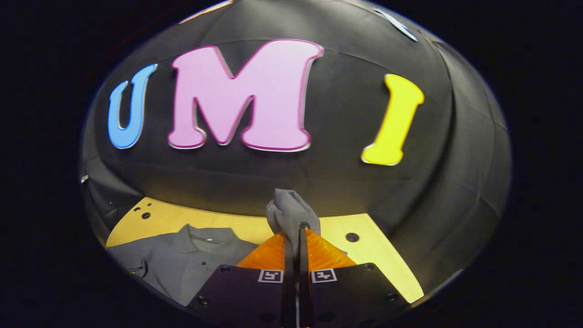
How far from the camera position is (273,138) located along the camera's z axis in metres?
0.24

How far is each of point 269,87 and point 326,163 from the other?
0.630 ft

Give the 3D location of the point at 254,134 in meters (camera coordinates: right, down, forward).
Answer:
(-0.065, -0.064, 0.236)

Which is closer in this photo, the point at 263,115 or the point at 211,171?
the point at 263,115

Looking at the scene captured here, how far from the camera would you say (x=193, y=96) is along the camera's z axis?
17.4 cm

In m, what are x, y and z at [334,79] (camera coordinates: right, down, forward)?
(0.066, -0.157, 0.185)

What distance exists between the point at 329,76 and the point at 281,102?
0.297 ft

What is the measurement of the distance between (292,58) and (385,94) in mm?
180

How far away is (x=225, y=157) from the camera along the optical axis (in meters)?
0.26

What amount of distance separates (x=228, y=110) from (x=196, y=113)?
64 millimetres

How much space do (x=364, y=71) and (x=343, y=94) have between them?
67mm

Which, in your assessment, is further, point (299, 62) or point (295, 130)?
point (295, 130)

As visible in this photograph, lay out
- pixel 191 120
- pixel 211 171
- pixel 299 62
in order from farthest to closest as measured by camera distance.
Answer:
pixel 211 171 → pixel 191 120 → pixel 299 62

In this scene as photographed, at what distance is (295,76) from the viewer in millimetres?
178

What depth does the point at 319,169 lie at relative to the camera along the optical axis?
294 mm

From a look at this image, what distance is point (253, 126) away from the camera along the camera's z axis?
227 mm

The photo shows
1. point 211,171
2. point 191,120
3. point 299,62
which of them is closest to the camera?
point 299,62

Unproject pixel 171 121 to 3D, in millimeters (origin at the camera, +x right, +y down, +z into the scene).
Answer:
(-229, -100, 192)

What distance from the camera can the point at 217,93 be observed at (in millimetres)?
180

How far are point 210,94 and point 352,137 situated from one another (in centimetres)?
26.5

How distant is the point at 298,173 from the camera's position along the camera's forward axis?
0.29 m

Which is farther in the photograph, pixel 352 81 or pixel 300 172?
pixel 300 172

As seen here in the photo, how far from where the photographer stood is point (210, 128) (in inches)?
8.56
